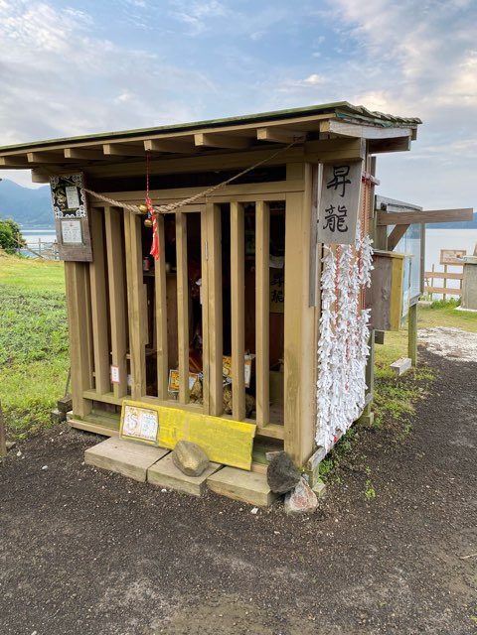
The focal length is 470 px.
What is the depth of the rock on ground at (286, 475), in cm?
368.4
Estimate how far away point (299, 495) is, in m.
3.697
